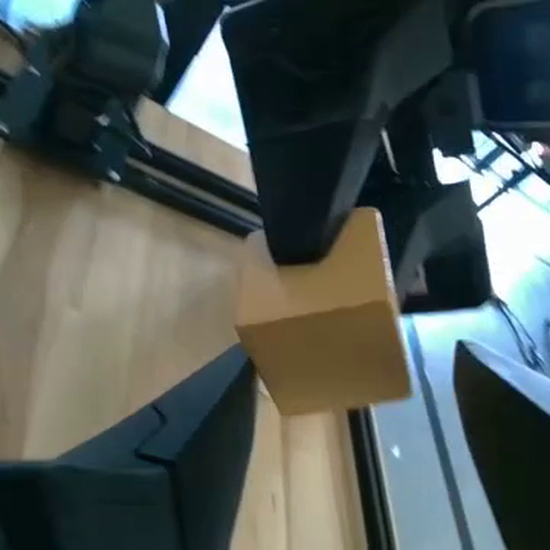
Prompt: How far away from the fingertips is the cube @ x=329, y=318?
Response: 1.9 cm.

